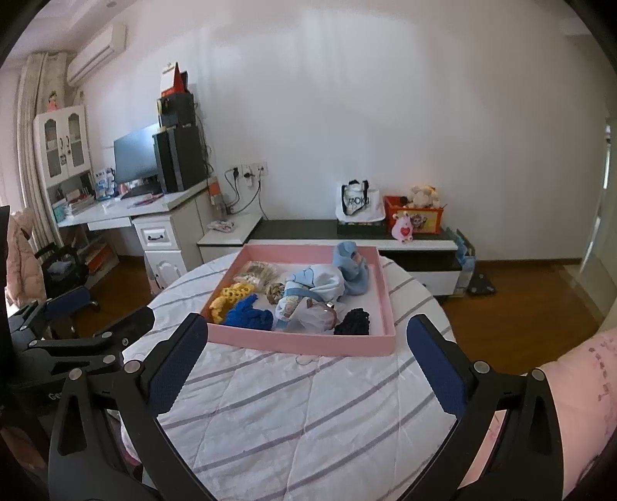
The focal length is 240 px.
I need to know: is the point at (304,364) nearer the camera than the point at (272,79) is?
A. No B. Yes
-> B
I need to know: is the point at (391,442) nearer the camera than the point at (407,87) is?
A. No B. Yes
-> B
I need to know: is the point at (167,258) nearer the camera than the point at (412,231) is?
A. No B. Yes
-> A
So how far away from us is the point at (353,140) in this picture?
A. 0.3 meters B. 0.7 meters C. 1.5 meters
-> C
